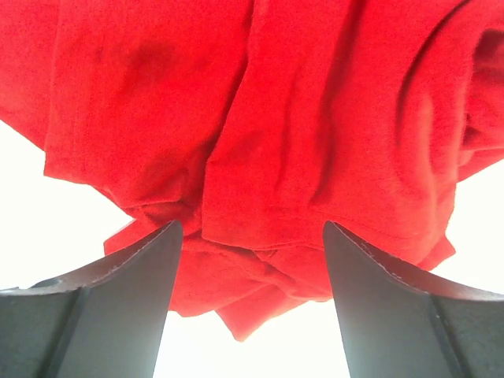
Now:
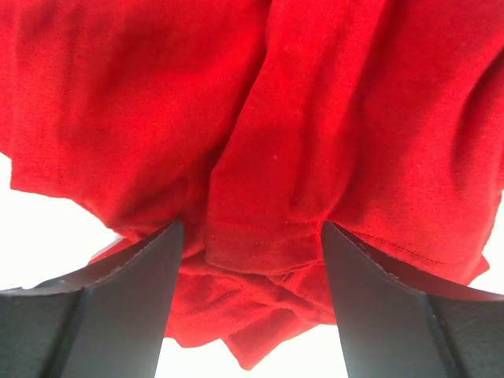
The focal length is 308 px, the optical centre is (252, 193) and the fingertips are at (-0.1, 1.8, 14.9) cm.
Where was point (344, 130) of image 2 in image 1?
[316, 127]
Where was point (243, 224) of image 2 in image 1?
[234, 206]
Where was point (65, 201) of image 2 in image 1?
[87, 186]
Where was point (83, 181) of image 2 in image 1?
[102, 170]
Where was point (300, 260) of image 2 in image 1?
[283, 239]
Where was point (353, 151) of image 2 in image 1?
[325, 145]
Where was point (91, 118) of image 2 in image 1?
[110, 118]
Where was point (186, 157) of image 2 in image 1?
[185, 149]
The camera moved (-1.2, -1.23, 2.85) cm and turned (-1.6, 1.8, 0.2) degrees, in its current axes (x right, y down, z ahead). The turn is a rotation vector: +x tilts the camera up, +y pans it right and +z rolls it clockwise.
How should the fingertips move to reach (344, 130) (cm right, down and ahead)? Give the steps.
Same point in image 1: (316, 127)
Lens distortion: small
With the camera's turn undone = (316, 127) rotated by (1.6, -1.8, -0.2) degrees = (306, 118)
Shift in x = 306 − 344 = -38 px
Pixels from centre = 306 − 252 = 54 px
Depth = (focal length × move right − pixels from centre × move ahead) / shift = (308 × (-1.2) − 54 × 2.85) / (-38) = (-369.6 − 153.9) / (-38) = -523.5 / (-38) = 13.8 cm
Right of the camera = (x − centre x) × depth / focal length = (344 − 252) × 13.8 / 308 = 4.1 cm
Down from the camera = (y − centre y) × depth / focal length = (130 − 193) × 13.8 / 308 = -2.8 cm
Offset = (right, down, depth) − fingertips = (4.1, -2.8, 13.8) − (-0.1, 1.8, 14.9) = (4.2, -4.6, -1.1) cm
Between the fingers? no
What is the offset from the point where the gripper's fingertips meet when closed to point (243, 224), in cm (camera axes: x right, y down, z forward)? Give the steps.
Same point in image 1: (234, 206)
Lens distortion: small
With the camera's turn undone = (234, 206) rotated by (1.6, -1.8, -0.2) degrees = (224, 197)
Shift in y = 197 − 224 = -27 px
Pixels from centre = 197 − 193 = 4 px
Depth = (focal length × move down − pixels from centre × move ahead) / shift = (308 × (-1.23) − 4 × 2.85) / (-27) = (-378.84 − 11.4) / (-27) = -390.24 / (-27) = 14.5 cm
Right of the camera = (x − centre x) × depth / focal length = (243 − 252) × 14.5 / 308 = -0.4 cm
Down from the camera = (y − centre y) × depth / focal length = (224 − 193) × 14.5 / 308 = 1.5 cm
Offset = (right, down, depth) − fingertips = (-0.4, 1.5, 14.5) − (-0.1, 1.8, 14.9) = (-0.3, -0.3, -0.4) cm
Between the fingers? yes
